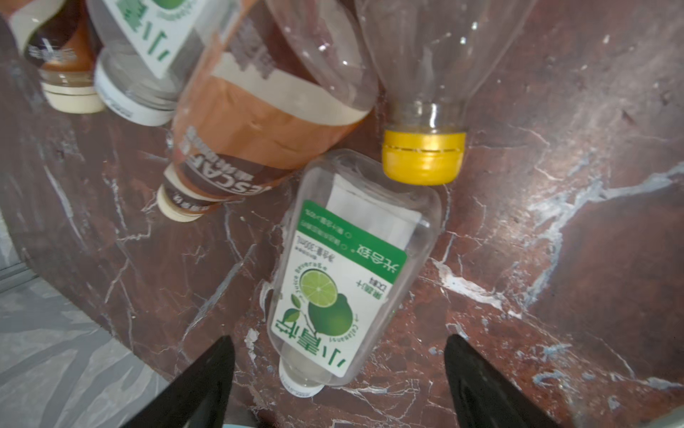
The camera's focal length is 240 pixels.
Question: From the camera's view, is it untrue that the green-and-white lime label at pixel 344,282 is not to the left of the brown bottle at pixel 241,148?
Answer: no

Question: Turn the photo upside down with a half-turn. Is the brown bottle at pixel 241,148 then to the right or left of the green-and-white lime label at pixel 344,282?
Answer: right

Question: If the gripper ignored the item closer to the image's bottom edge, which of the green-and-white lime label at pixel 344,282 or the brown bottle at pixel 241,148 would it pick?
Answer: the brown bottle

